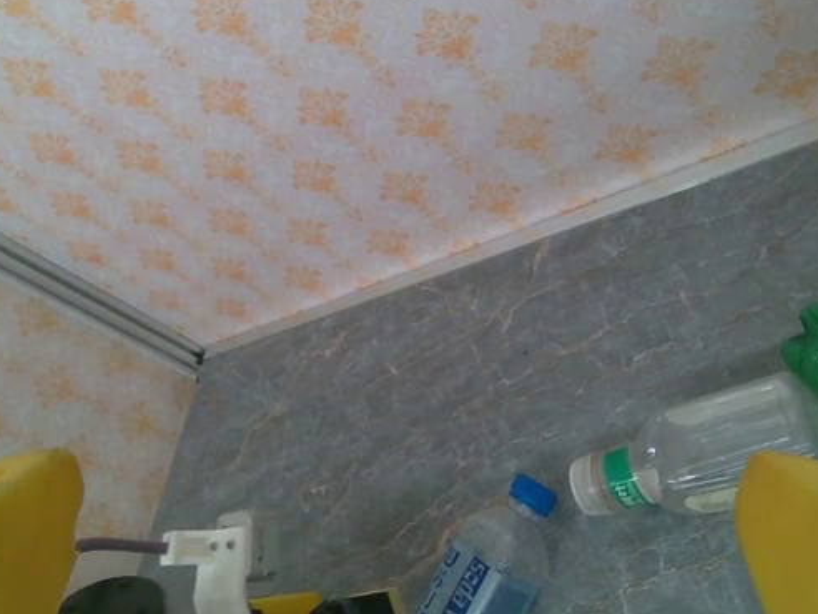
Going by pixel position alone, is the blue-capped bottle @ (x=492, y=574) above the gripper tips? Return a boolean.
False.
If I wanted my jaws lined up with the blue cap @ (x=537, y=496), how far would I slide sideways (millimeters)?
Right: 92 mm.
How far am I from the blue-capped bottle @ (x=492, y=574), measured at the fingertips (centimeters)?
39.5 cm.
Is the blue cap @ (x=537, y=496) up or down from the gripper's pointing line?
Down.
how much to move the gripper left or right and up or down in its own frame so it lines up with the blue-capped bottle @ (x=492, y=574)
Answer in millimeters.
Right: 56 mm and down: 321 mm.
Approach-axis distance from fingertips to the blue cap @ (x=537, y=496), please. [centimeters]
26.9 cm.
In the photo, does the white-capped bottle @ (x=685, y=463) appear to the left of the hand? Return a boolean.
False
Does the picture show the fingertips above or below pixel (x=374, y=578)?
Above.
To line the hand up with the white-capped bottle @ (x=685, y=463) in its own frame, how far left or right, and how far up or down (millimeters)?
Right: 171 mm and down: 229 mm.
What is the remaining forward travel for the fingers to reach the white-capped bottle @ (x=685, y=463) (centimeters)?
23.1 cm.
